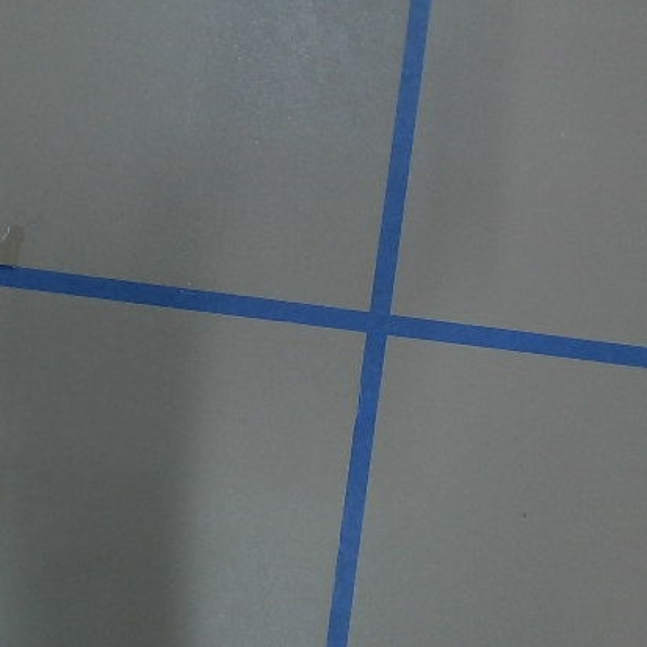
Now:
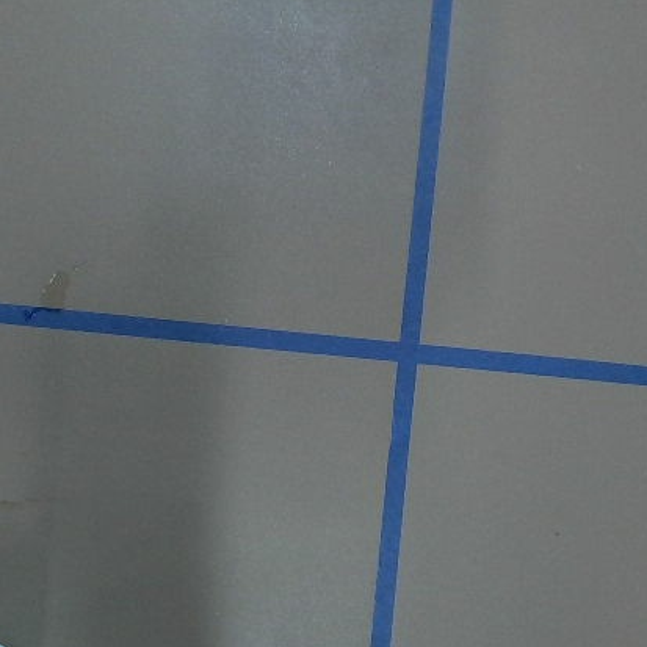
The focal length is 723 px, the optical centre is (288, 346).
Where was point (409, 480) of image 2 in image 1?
[375, 455]
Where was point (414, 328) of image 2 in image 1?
[385, 298]
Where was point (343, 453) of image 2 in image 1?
[308, 426]
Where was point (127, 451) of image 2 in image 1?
[82, 418]
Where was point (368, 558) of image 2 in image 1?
[330, 534]
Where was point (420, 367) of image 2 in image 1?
[390, 338]
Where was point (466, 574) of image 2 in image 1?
[430, 553]
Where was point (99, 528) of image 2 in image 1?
[51, 496]
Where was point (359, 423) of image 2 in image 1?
[325, 395]
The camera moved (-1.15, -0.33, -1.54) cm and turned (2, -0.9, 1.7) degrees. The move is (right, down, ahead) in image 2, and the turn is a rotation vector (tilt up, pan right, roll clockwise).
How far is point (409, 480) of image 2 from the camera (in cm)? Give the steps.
In image 1: (375, 455)
Lens distortion: small
Without the rotation = (375, 455) rotated by (-2, 0.9, -1.7) degrees = (391, 478)
Shift in x = 391 - 409 = -18 px
Pixels from centre = 391 - 288 = 103 px
Depth = (focal length × move right - pixels from centre × move ahead) / shift = (723 × (-1.15) - 103 × (-1.54)) / (-18) = (-831.45 - (-158.62)) / (-18) = -672.83 / (-18) = 37.4 cm
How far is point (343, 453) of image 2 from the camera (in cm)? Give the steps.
In image 1: (308, 426)
Lens distortion: small
Without the rotation = (308, 426) rotated by (-2, 0.9, -1.7) degrees = (322, 451)
Shift in x = 322 - 343 = -21 px
Pixels from centre = 322 - 288 = 34 px
Depth = (focal length × move right - pixels from centre × move ahead) / shift = (723 × (-1.15) - 34 × (-1.54)) / (-21) = (-831.45 - (-52.36)) / (-21) = -779.09 / (-21) = 37.1 cm
